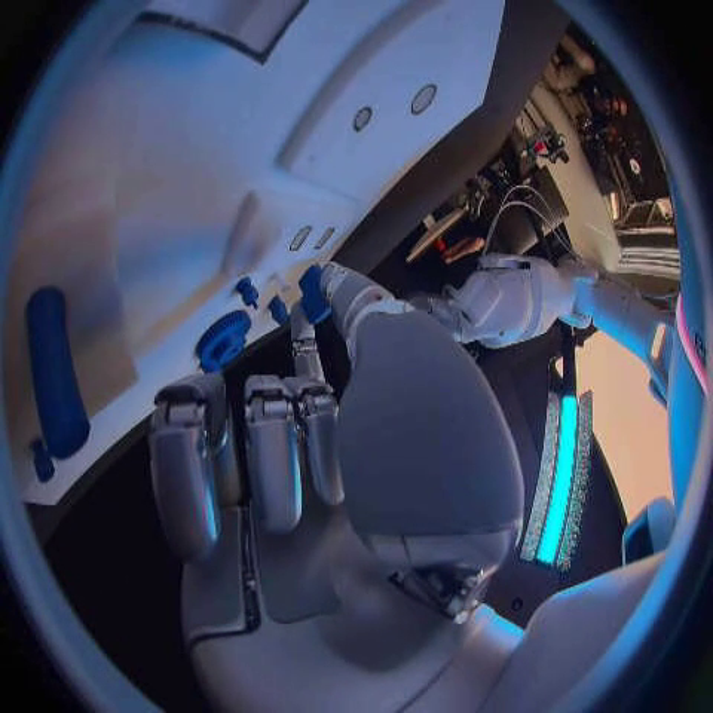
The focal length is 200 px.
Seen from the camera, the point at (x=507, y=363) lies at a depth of 198.5 centimetres.
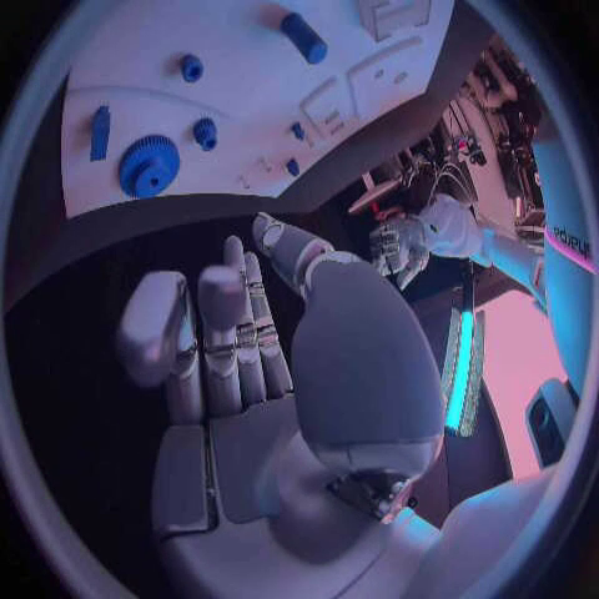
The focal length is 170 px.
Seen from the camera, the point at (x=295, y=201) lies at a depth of 50.3 centimetres.
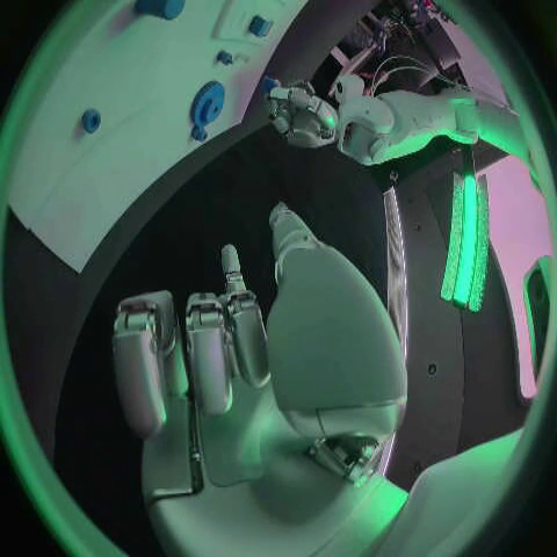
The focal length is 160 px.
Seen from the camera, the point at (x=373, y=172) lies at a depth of 200.1 centimetres.
